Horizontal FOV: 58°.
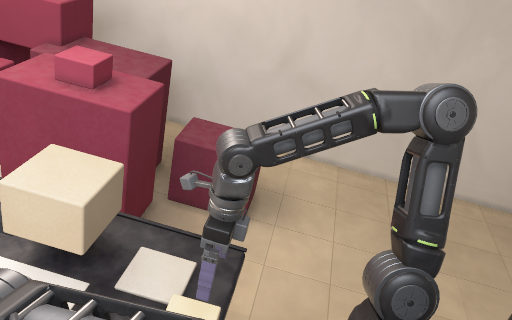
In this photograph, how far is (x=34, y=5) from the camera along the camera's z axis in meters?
2.06

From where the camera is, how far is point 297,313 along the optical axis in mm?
1803

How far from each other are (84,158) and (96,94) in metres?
0.77

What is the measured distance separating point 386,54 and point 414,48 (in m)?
0.15

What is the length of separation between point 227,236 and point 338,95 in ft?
6.92

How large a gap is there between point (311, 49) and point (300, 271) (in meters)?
1.29

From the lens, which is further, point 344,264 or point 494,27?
point 494,27

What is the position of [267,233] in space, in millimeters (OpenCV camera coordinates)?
(55, 354, 2203)

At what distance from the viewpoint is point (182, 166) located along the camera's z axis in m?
2.17

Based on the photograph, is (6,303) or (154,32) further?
(154,32)

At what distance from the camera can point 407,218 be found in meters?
0.75

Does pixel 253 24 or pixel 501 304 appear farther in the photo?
pixel 253 24

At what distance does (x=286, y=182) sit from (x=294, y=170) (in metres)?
0.17

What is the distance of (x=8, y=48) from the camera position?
7.568 feet

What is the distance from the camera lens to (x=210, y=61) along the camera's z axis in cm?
278.9

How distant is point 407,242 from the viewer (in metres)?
0.75

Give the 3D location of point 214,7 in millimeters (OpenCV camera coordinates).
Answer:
(-239, -879, 2637)

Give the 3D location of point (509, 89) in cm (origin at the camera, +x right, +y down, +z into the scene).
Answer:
(140.0, -38.9, 252.7)

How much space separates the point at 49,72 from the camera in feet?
5.92

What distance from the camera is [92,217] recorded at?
3.052 ft

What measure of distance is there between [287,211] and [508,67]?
1.43 meters

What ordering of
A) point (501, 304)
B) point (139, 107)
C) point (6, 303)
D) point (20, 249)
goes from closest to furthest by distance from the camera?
point (6, 303) < point (20, 249) < point (139, 107) < point (501, 304)

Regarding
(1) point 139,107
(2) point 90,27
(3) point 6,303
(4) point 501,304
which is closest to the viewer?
(3) point 6,303
